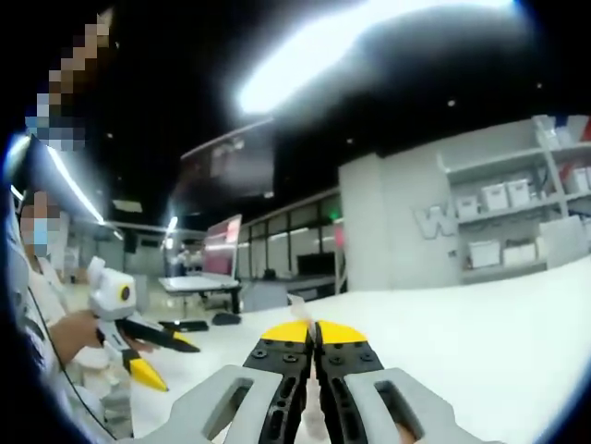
Find the distance between the spot at (x=162, y=265) and the camera. Don't use digits.
Three hundred ninety-five centimetres
Quick one: the spot at (x=246, y=264) nearer the lens than the spot at (x=272, y=326)? True or false?
False
In this picture, how far from the camera is the spot at (x=374, y=285)? Don't use digits.
Two hundred sixty-one centimetres
Depth of the spot at (x=321, y=212) from the viewer? Don't use digits.
Four hundred sixteen centimetres
depth of the spot at (x=312, y=246)
Don't use digits.
Four hundred twenty centimetres
How far back from the lens is the spot at (x=365, y=240)? Don't use digits.
Two hundred seventy-nine centimetres
